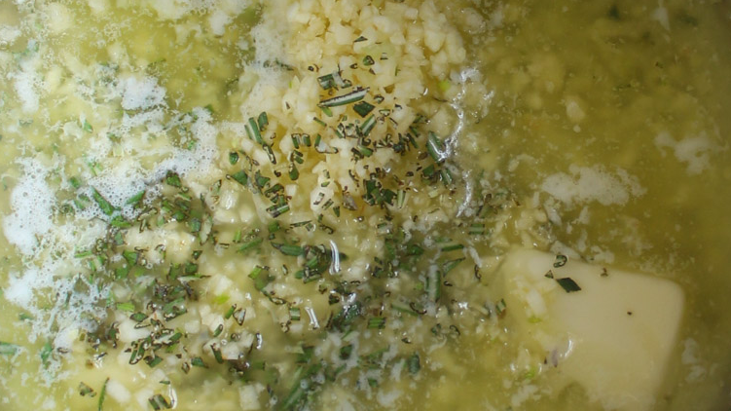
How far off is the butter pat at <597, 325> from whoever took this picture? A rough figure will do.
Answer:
317 mm
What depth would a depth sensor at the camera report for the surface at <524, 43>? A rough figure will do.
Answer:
332 mm
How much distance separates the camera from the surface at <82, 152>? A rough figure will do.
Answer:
330 mm
